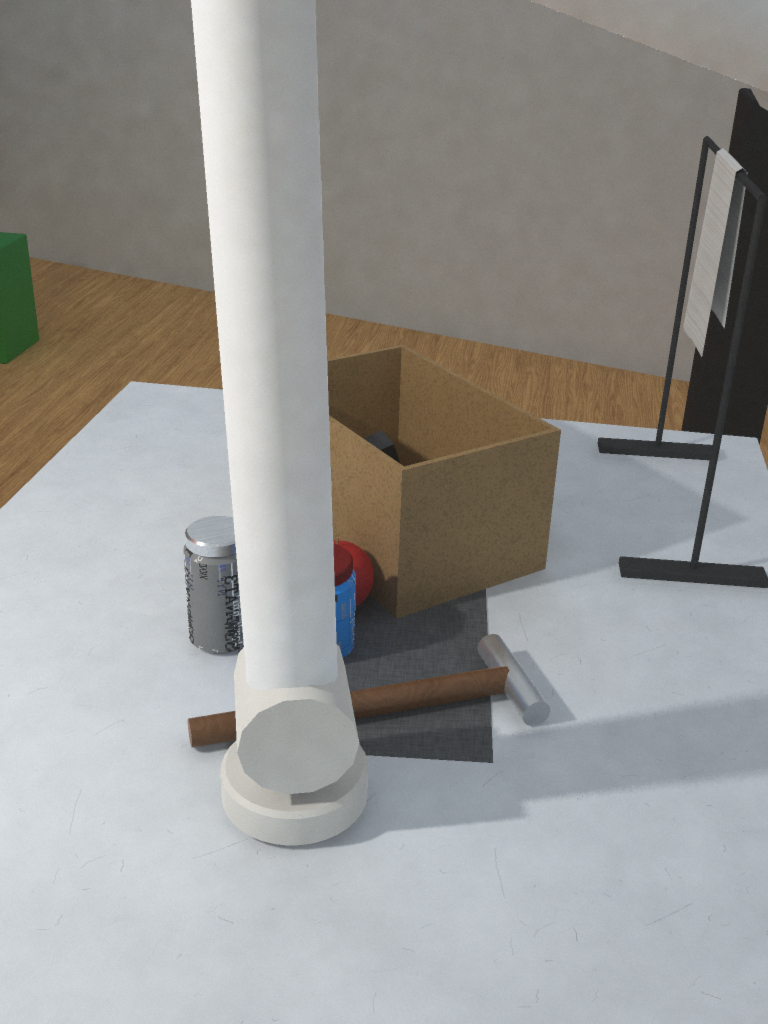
depth reading for pixel (96, 546) = 125.6 cm
the hammer located at (419, 694) depth (from camera) = 99.6 cm
pixel (603, 71) minus pixel (286, 678) depth = 255.8 cm
